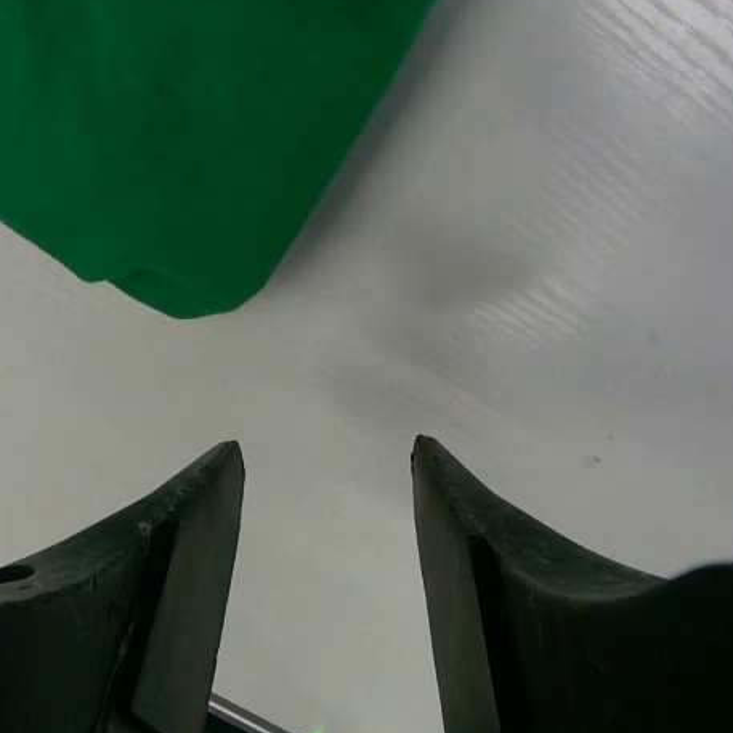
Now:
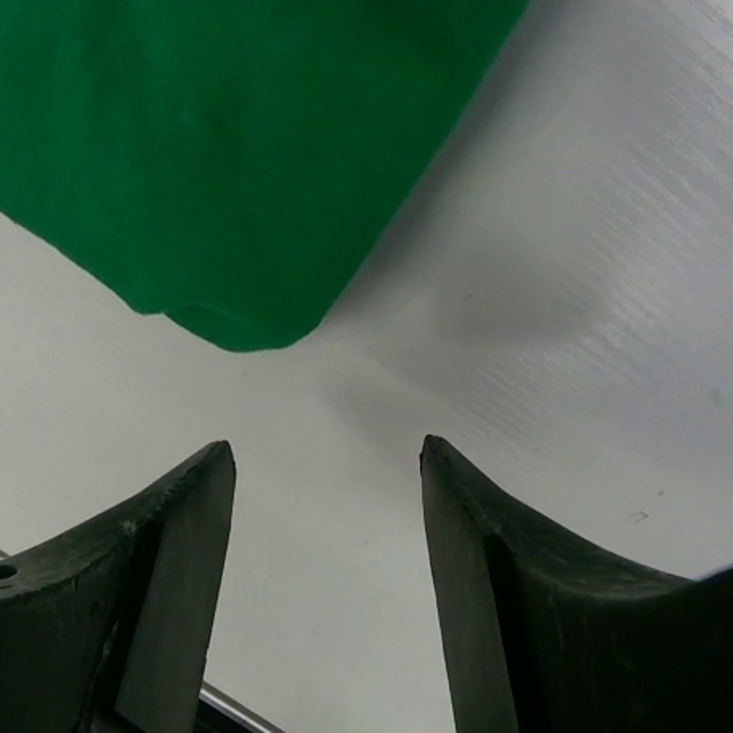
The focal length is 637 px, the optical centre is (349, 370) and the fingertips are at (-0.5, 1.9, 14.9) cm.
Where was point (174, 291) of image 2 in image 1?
[120, 256]
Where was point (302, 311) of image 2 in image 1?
[248, 271]
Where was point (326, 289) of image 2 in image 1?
[272, 247]
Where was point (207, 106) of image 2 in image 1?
[152, 70]
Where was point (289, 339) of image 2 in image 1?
[236, 301]
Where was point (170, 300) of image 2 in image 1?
[117, 266]
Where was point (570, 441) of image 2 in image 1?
[523, 393]
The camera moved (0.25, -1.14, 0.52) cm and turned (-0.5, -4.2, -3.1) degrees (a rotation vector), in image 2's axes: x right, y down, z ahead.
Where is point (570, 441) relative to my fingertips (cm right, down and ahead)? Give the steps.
In image 1: (523, 393)
Lens distortion: small
Without the rotation = (523, 393) rotated by (0.5, 4.2, 3.1) degrees = (573, 399)
Disparity in y = 399 - 441 = -42 px
Pixels from centre = 399 - 370 = 29 px
Depth = (focal length * move down - pixels from centre * move ahead) / disparity = (637 * (-1.14) - 29 * 0.52) / (-42) = (-726.18 - 15.08) / (-42) = -741.26 / (-42) = 17.6 cm
Right of the camera = (x - centre x) * depth / focal length = (570 - 349) * 17.6 / 637 = 6.1 cm
Down from the camera = (y - centre y) * depth / focal length = (441 - 370) * 17.6 / 637 = 2.0 cm
From the fingertips = (right, down, depth) - fingertips = (6.1, 2.0, 17.6) - (-0.5, 1.9, 14.9) = (6.6, 0.1, 2.7) cm
Between the fingers? no
